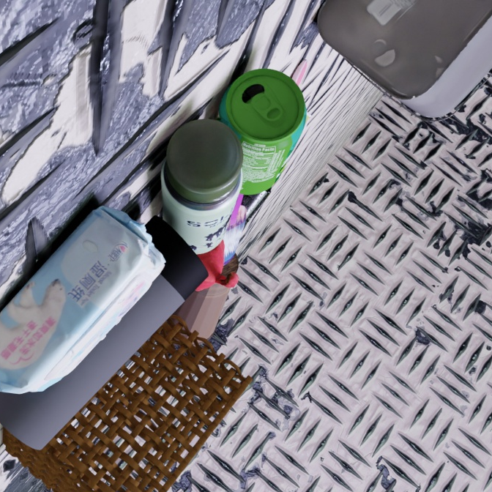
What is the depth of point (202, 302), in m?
1.08
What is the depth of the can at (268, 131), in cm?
68.2
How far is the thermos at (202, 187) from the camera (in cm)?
67.1
